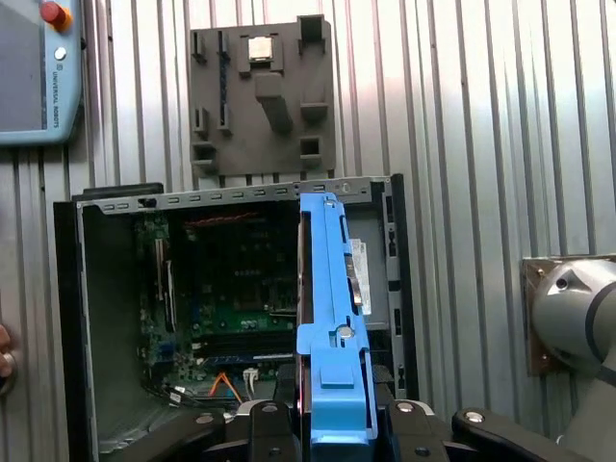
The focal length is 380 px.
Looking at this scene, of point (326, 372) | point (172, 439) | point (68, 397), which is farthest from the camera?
point (68, 397)

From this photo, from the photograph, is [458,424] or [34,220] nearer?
[458,424]

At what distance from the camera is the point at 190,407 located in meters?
0.477

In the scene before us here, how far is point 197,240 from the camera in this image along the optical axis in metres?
0.543

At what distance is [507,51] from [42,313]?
2.589 feet

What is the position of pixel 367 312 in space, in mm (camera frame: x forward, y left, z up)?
(388, -62, -78)

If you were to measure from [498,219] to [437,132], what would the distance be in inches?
5.98

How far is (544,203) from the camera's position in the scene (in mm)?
537

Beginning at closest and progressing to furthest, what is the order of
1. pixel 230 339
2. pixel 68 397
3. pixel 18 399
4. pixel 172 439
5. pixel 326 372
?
pixel 172 439, pixel 326 372, pixel 68 397, pixel 230 339, pixel 18 399

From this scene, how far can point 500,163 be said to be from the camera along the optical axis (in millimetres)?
541

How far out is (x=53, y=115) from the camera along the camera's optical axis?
1.761ft

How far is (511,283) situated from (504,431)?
0.498 meters

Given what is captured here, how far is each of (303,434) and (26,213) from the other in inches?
25.03

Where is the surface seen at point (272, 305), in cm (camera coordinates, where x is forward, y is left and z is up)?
(53.1, 4.6, -9.8)

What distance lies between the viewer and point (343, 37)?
21.91 inches

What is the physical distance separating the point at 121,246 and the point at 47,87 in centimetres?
26.1

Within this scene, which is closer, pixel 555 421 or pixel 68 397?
pixel 68 397

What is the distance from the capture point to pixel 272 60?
21.36 inches

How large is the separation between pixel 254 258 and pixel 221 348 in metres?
0.132

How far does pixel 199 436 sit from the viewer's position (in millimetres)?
98

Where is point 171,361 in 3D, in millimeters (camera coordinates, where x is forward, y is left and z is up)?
(537, 189, -178)

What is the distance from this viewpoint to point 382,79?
21.75 inches

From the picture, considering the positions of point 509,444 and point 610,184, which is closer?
point 509,444
